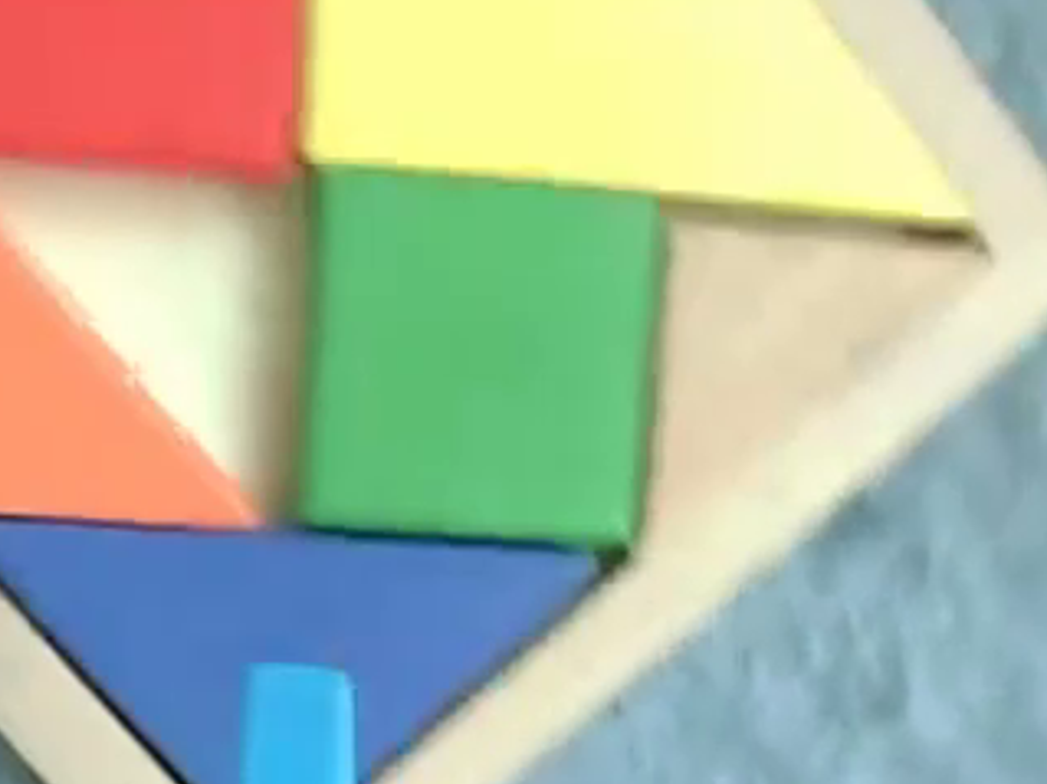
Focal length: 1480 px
1. Suppose the image is mirrored top-to-bottom; is the dark blue triangle at 260,601 then positioned lower in it than the green square?
No.
2. Would pulling the dark blue triangle at 260,601 toward the large yellow triangle at 585,14 mean dragging it to the right in the image?
Yes.
3. When passing the dark blue triangle at 260,601 over to the green square, does the object travel leftward in the photo?
No.
4. After applying np.flipud to the image, which would appear higher, the green square or the large yellow triangle at 585,14?
The green square.
